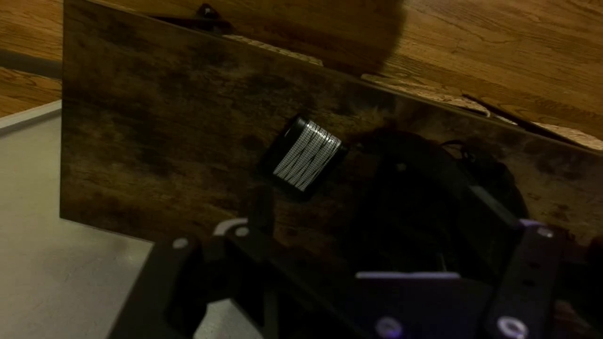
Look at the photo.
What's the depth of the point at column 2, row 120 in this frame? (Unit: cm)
That's 84.2 centimeters.
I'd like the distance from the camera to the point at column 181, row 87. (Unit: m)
Looks like 0.490 meters.
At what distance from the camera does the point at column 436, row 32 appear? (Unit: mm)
It's about 1158 millimeters away.
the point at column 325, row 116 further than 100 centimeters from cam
no
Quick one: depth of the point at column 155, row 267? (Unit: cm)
Close to 9.6 centimeters.
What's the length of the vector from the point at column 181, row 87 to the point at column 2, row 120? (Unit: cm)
roughly 66.2 centimeters
